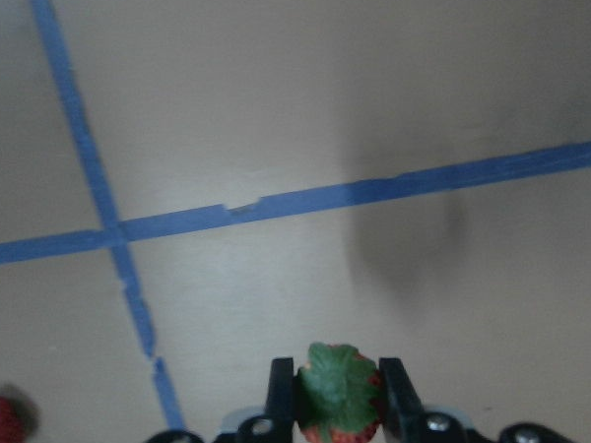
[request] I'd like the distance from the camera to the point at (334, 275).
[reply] 7.8 inches
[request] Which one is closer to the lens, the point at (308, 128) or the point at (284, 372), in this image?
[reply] The point at (284, 372)
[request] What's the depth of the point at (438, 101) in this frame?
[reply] 6.9 inches
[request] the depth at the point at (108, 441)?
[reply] 9.4 inches
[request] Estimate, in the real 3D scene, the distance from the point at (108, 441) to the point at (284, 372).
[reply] 5.8 inches
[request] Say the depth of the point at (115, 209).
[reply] 8.0 inches
